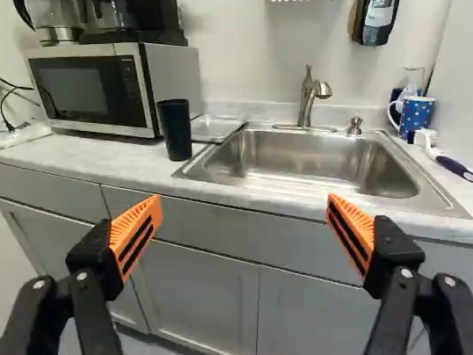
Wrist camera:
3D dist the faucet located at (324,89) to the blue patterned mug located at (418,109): 34.3 cm.
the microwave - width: 29.7 cm.
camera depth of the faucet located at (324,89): 62.4 cm.
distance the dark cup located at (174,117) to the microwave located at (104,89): 32.2 cm.
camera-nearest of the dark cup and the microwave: The dark cup.
